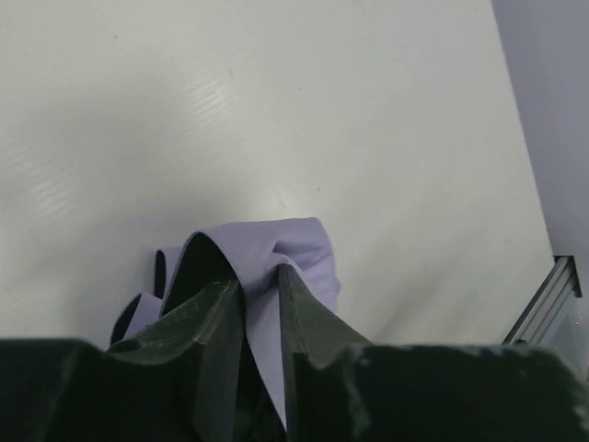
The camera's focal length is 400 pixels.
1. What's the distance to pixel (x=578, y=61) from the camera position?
56.9 centimeters
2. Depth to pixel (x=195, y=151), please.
31.3 centimeters
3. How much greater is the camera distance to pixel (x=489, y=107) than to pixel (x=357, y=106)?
15.1 centimeters
